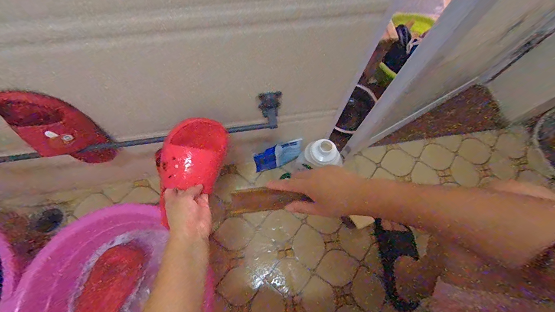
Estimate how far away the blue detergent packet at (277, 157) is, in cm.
75.3
